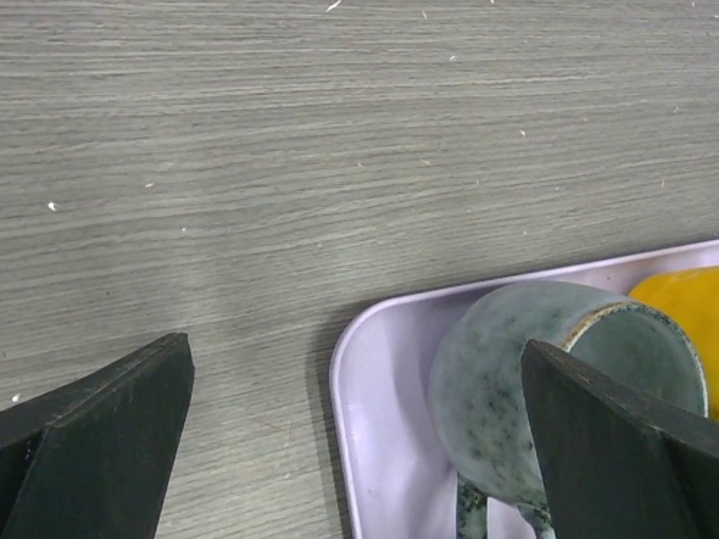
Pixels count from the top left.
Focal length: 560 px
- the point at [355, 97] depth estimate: 0.264 meters
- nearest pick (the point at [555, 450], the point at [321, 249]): the point at [555, 450]
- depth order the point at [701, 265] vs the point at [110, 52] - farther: the point at [701, 265]
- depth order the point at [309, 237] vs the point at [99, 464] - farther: the point at [309, 237]
